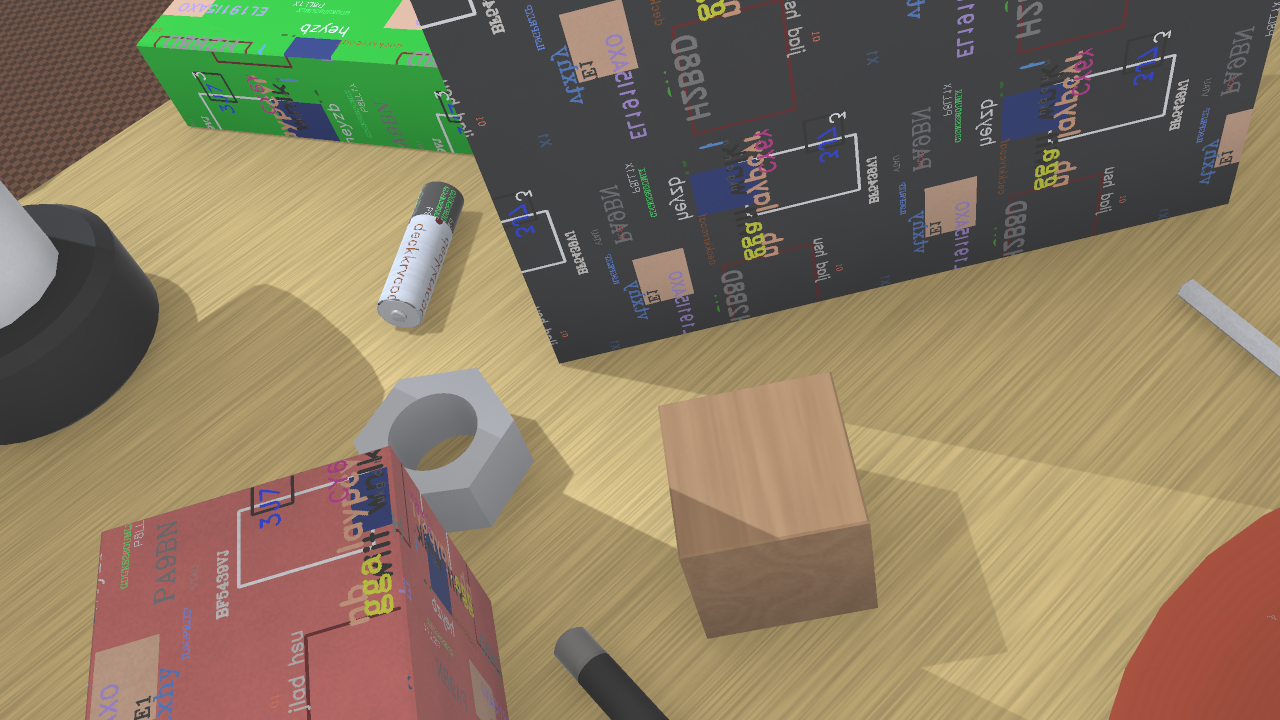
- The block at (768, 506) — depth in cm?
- ~25.9 cm
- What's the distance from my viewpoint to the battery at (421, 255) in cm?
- ~36.9 cm
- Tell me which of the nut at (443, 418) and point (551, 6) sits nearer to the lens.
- Point (551, 6)
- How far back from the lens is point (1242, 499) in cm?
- ~28.2 cm
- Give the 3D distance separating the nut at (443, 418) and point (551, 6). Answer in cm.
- ~12.5 cm
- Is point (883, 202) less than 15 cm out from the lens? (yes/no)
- No
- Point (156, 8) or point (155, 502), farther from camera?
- Point (156, 8)
